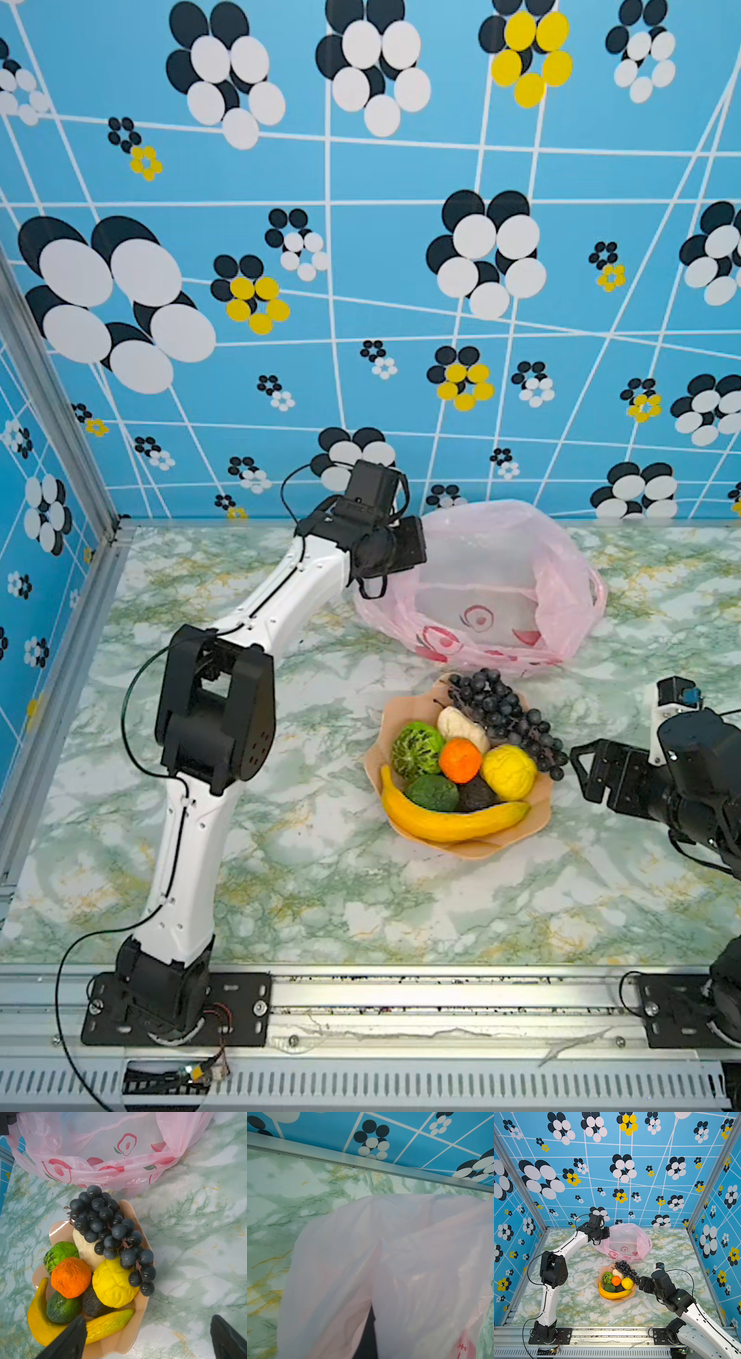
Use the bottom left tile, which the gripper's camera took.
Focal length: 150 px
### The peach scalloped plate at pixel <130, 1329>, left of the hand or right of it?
left

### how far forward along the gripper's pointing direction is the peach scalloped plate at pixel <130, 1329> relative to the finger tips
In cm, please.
6.0 cm

